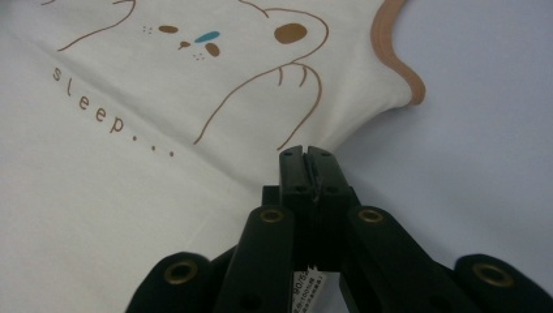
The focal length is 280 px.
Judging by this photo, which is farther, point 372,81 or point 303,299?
point 372,81

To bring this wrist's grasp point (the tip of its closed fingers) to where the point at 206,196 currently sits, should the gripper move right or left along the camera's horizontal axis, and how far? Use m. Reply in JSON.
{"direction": "left", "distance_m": 0.039}

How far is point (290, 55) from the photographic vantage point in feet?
0.562

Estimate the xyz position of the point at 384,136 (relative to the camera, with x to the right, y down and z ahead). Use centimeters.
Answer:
(5.4, -1.0, 14.3)

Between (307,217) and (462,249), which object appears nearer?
(307,217)

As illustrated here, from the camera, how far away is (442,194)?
0.128 metres

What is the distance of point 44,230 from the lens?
13.3 cm

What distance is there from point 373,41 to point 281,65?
59 millimetres

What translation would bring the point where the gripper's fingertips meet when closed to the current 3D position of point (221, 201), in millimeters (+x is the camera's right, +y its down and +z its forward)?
(-32, 13, 8)

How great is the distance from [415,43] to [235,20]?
11.5 cm

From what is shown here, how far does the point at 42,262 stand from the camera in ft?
0.416

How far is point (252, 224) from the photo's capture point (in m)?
0.068

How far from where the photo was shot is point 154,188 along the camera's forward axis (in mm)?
130

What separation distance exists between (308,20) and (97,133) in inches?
5.71

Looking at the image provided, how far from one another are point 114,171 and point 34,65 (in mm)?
111

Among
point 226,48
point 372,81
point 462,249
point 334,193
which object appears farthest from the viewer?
point 226,48

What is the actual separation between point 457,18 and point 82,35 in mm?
246

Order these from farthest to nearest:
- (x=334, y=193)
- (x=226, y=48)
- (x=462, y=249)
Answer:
(x=226, y=48)
(x=462, y=249)
(x=334, y=193)

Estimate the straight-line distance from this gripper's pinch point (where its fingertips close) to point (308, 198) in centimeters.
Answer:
3.5

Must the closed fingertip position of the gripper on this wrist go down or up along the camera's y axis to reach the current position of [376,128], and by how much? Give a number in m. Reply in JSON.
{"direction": "up", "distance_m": 0.020}

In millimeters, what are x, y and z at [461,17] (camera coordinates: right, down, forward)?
(116, -87, 176)

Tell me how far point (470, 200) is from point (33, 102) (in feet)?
0.796

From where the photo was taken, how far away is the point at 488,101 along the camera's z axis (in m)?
0.148

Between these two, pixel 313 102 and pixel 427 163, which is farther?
pixel 313 102

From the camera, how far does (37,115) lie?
16.4 centimetres

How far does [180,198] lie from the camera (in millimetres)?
124

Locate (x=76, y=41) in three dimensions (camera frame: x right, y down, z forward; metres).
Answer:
(-0.135, -0.078, 0.191)
